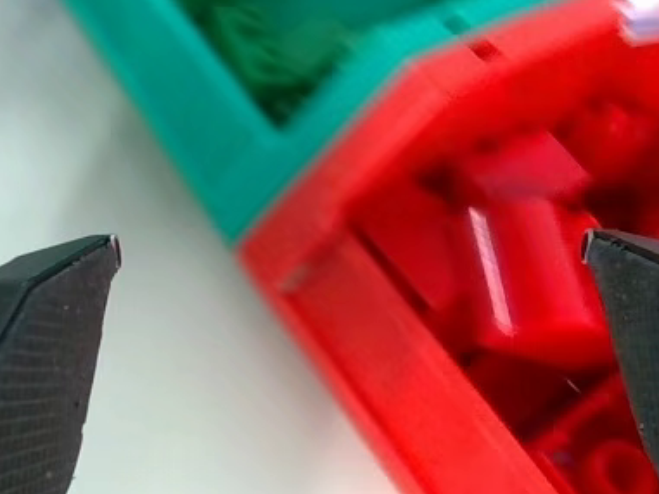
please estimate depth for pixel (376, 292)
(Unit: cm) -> 16.4 cm
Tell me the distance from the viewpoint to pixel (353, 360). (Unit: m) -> 0.166 m
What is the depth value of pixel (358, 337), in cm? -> 16.6 cm
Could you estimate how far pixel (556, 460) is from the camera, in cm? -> 15.7 cm
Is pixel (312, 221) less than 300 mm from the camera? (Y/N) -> Y
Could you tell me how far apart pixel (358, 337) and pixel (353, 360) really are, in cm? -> 0.6 cm
